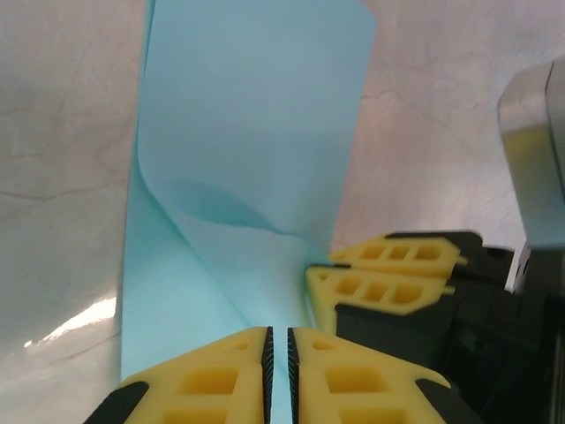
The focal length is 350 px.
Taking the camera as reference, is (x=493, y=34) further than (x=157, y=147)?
Yes

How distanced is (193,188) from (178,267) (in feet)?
0.092

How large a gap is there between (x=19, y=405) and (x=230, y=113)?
0.110m

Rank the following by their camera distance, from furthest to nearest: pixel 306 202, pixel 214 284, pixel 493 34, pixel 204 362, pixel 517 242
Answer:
pixel 517 242 → pixel 493 34 → pixel 306 202 → pixel 214 284 → pixel 204 362

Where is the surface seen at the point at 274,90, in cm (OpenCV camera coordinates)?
(-0.1, -4.7, 13.2)

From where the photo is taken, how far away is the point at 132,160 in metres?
0.106

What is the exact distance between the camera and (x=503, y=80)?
250mm

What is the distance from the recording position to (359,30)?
0.153m

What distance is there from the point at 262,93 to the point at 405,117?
9.4cm

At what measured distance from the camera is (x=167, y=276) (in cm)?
12.0

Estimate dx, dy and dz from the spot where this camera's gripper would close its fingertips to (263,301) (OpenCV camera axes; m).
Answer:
(-0.007, 0.003, 0.057)

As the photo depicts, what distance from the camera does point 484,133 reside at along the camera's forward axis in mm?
247

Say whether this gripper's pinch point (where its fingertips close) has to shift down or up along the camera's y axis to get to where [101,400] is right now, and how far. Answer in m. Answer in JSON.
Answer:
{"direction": "down", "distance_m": 0.027}

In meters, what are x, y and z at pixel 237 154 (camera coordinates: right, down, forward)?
(-0.015, -0.022, 0.127)

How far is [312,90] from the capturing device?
0.143 meters

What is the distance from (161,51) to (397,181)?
0.139 m

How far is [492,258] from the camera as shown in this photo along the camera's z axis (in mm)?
122

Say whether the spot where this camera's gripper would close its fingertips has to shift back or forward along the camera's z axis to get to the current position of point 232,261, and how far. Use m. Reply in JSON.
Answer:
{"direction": "forward", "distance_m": 0.042}

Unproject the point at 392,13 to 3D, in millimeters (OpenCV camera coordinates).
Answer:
(55, -95, 164)

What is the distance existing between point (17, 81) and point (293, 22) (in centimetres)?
9.3

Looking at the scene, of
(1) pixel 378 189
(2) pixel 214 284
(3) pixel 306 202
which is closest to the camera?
(2) pixel 214 284

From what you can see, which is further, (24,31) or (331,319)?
(331,319)

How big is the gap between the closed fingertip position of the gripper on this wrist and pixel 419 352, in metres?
0.045

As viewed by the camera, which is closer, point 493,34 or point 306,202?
point 306,202

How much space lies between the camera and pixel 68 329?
10.3 cm

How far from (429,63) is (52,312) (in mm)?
207

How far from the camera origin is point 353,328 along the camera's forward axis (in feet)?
0.393
